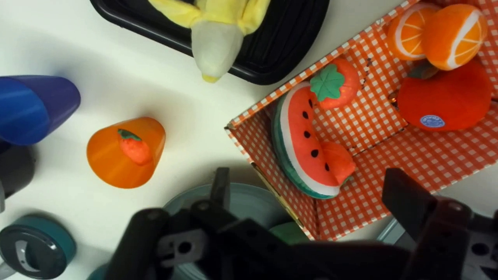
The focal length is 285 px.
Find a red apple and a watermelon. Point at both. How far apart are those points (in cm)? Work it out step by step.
Red apple: at (443, 97), depth ≈ 27.4 cm
Watermelon: at (301, 144), depth ≈ 30.1 cm
Gap in the image plane ≈ 13.9 cm
Depth gap = 30.1 - 27.4 = 2.7 cm
Total distance = sqrt(gap in the image plane^2 + depth gap^2) = sqrt(13.9^2 + 2.7^2) = 14.2 cm
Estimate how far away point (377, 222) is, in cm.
40.6
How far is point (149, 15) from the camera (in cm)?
33.7
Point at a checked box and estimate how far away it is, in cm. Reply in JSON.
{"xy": [365, 202], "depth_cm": 32.7}
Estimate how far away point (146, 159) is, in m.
0.36
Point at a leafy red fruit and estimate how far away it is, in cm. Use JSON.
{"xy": [336, 83], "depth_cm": 29.6}
